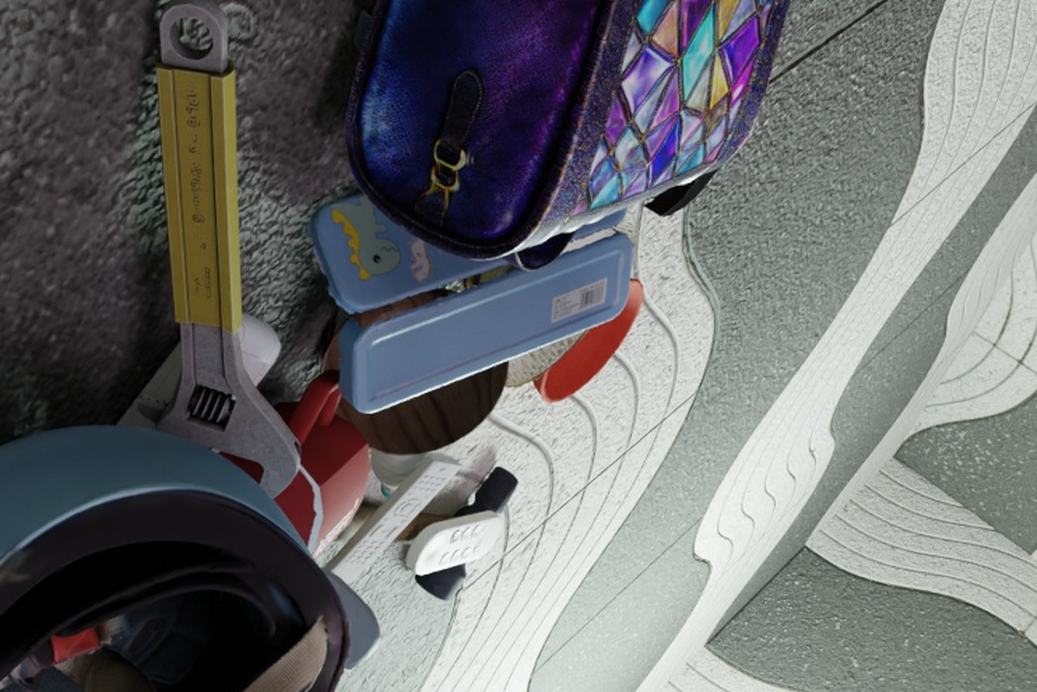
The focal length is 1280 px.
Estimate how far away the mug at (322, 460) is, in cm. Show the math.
Edge pixels: (322, 373), (322, 548)
Physical size ≈ 10.0 cm
Size in the image = 548 - 373 = 175 px
Distance from the camera = focal length * physical size / size in the image = 1280 * 10.0 / 175 = 73.1 cm
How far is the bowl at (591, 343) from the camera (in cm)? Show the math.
Edge pixels: (644, 293), (541, 397)
Physical size ≈ 11.7 cm
Size in the image = sqrt((644 - 541)^2 + (397 - 293)^2) = 146 px
Distance from the camera = focal length * physical size / size in the image = 1280 * 11.7 / 146 = 102.6 cm
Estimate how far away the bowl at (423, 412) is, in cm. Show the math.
Edge pixels: (350, 317), (464, 437)
Physical size ≈ 10.4 cm
Size in the image = sqrt((464 - 350)^2 + (437 - 317)^2) = 166 px
Distance from the camera = focal length * physical size / size in the image = 1280 * 10.4 / 166 = 80.2 cm
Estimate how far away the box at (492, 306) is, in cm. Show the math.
Edge pixels: (317, 263), (634, 263)
Physical size ≈ 18.2 cm
Size in the image = 634 - 317 = 317 px
Distance from the camera = focal length * physical size / size in the image = 1280 * 18.2 / 317 = 73.5 cm
